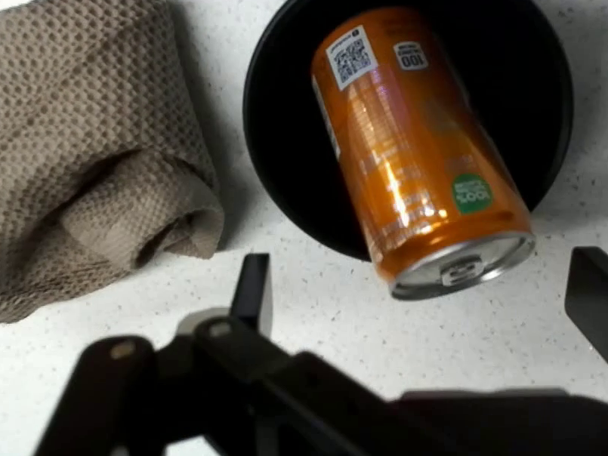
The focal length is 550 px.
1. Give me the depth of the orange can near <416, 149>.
approximately 17.9 cm
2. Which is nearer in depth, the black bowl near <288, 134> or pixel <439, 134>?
pixel <439, 134>
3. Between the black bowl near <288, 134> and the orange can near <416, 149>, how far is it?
approximately 7.2 cm
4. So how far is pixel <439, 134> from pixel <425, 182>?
approximately 1.8 cm
